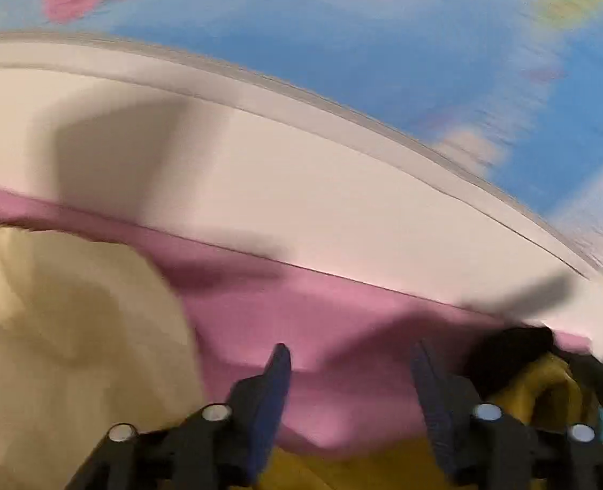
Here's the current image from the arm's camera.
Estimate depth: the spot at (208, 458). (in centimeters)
6 cm
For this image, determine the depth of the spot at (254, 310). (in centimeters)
19 cm
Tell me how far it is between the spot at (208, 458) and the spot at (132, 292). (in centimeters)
10 cm
